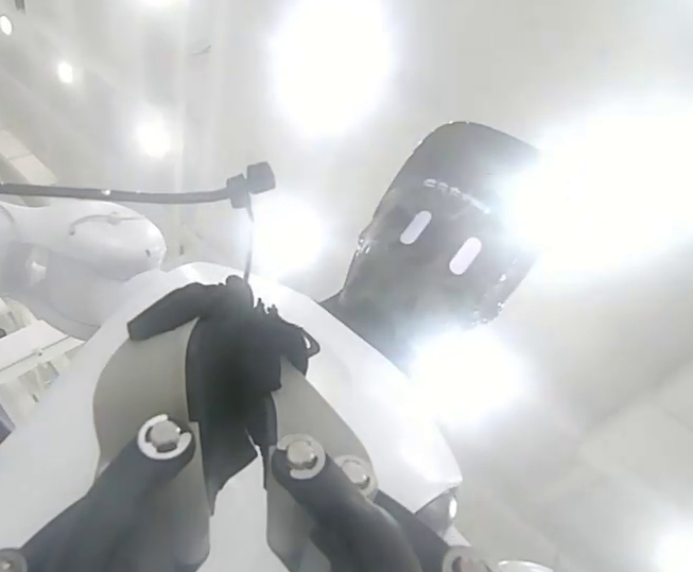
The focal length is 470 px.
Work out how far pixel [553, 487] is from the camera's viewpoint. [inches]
176.4 in
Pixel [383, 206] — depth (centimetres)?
49.8 cm
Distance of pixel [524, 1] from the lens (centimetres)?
342.5 cm
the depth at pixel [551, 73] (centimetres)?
349.1 cm
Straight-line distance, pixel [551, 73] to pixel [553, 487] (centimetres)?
329.9 cm
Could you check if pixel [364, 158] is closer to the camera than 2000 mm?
no
